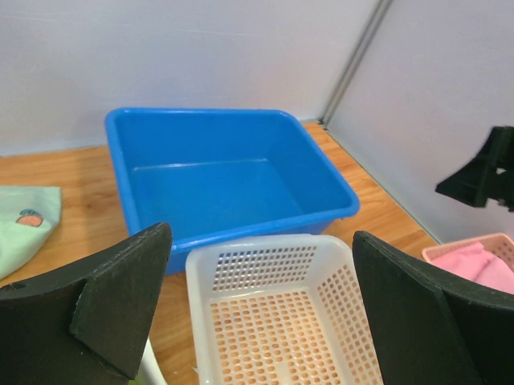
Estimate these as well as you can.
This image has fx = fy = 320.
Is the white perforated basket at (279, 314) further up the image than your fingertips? No.
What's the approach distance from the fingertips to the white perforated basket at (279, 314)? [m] 0.096 metres more.
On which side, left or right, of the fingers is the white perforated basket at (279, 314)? Should be right.
